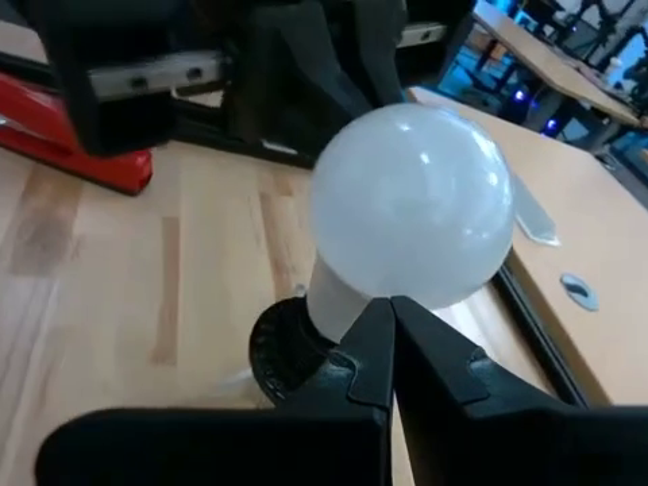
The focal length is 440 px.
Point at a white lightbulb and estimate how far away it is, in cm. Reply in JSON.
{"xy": [411, 186], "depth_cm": 11.6}
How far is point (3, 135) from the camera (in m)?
0.42
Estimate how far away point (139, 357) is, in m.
0.34
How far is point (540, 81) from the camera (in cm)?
295.9
